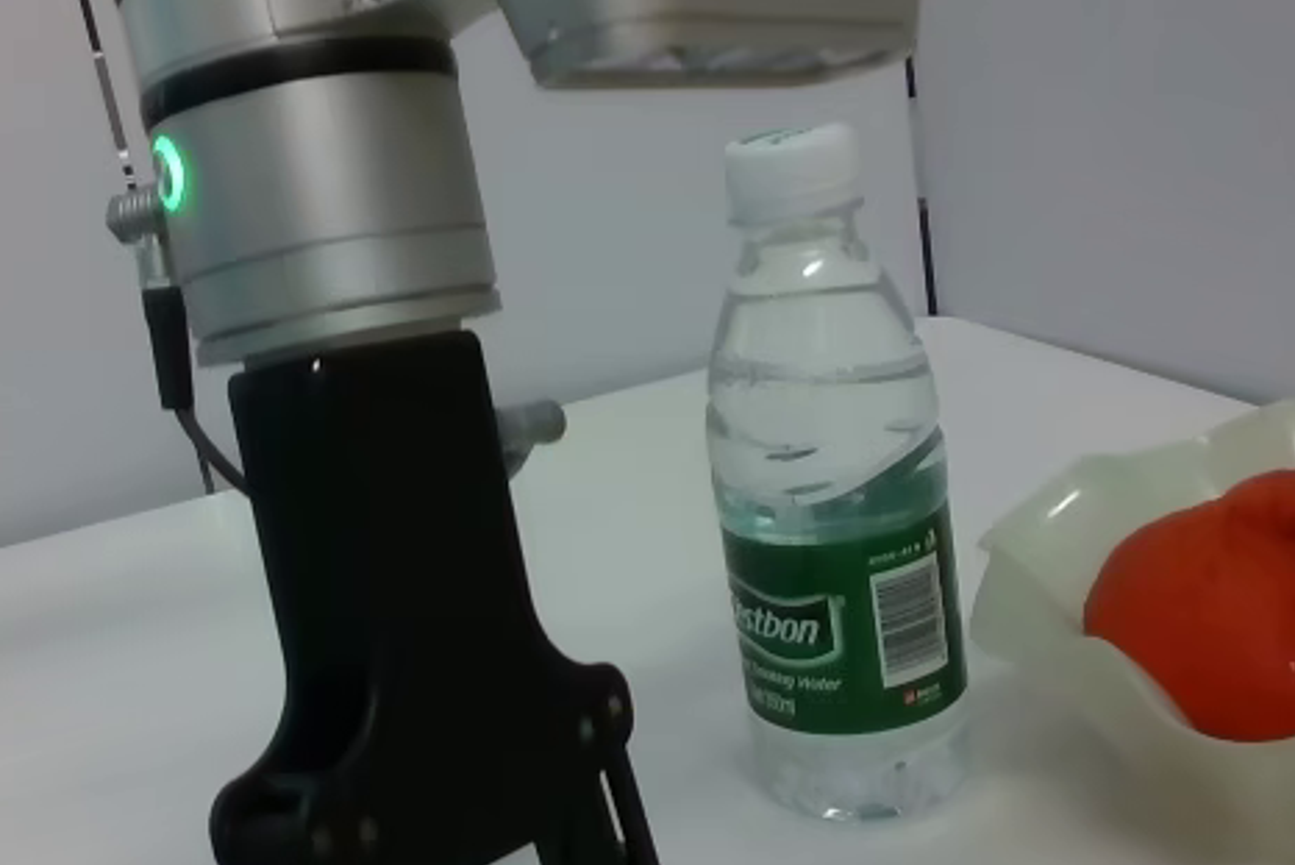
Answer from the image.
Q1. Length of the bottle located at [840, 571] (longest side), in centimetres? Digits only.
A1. 17.8

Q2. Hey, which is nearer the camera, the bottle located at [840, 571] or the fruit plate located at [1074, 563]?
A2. bottle

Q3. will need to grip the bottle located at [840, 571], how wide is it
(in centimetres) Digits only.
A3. 5.8

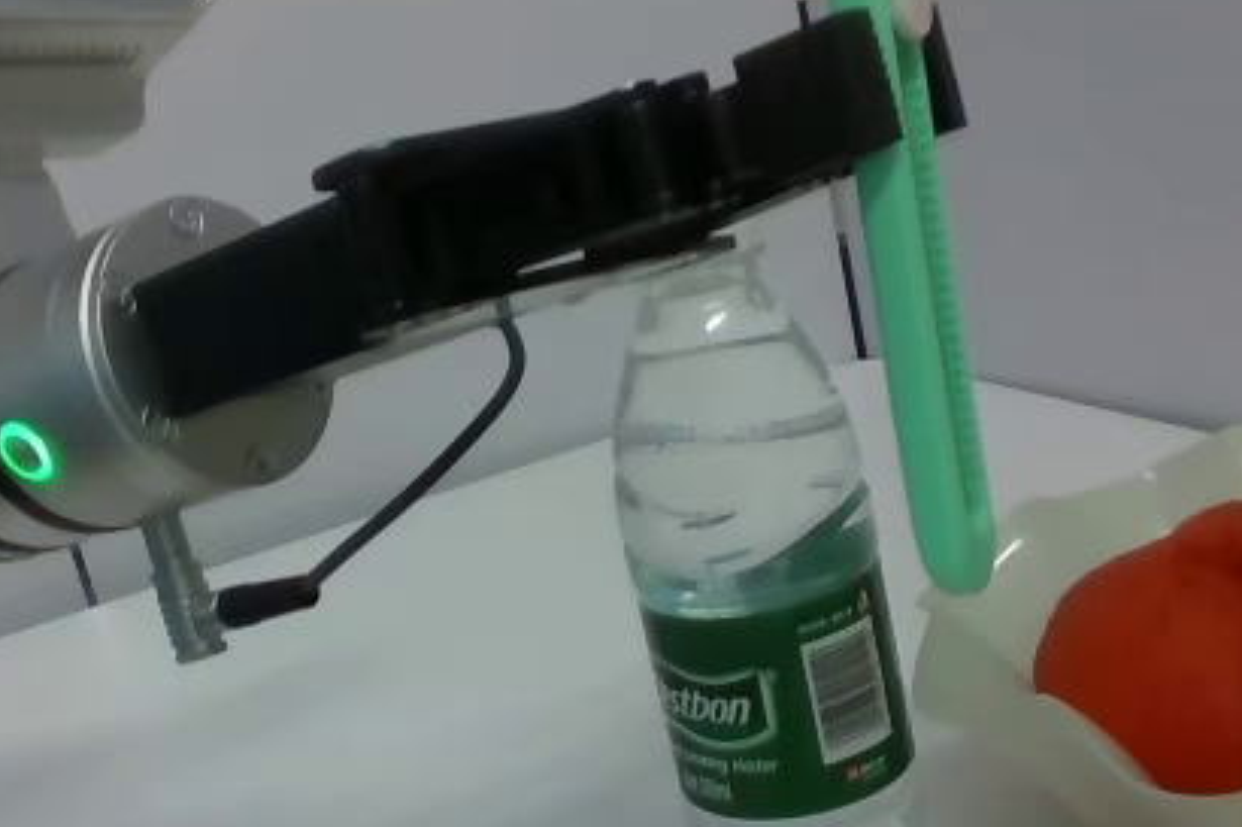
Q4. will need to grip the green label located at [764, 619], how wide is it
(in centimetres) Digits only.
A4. 5.6

